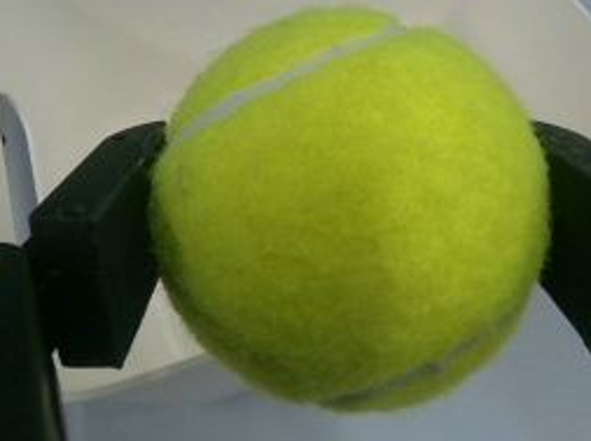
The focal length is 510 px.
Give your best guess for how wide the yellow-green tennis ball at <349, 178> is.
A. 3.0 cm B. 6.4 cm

B

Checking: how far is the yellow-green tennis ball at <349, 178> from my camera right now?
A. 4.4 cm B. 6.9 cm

B

